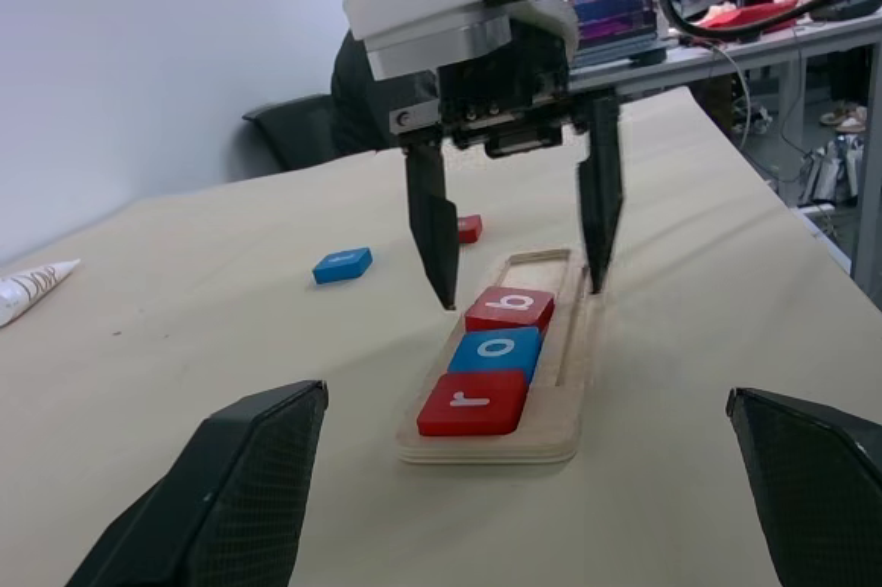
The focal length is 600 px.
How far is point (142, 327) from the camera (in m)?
0.38
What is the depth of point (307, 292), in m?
0.37
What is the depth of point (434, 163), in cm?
24.8
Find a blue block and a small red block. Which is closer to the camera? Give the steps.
Blue block: at (484, 350), depth ≈ 22.8 cm
Small red block: at (472, 403), depth ≈ 20.0 cm
Depths: 20.0 < 22.8
Closer: small red block
